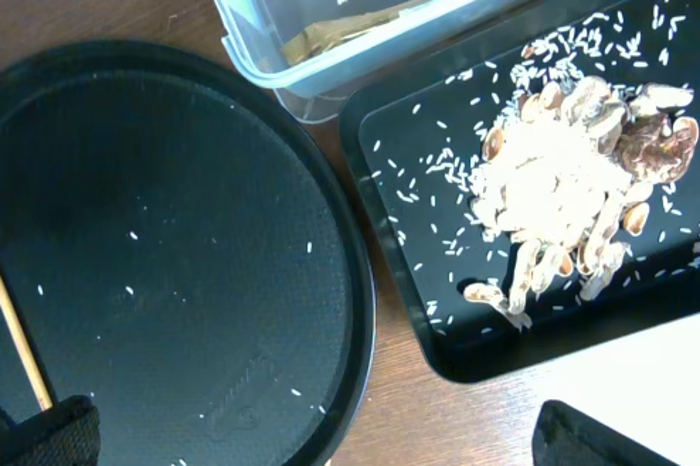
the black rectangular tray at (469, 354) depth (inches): 12
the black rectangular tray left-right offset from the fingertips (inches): right: 4
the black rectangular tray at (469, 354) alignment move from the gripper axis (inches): right: 4, then down: 5
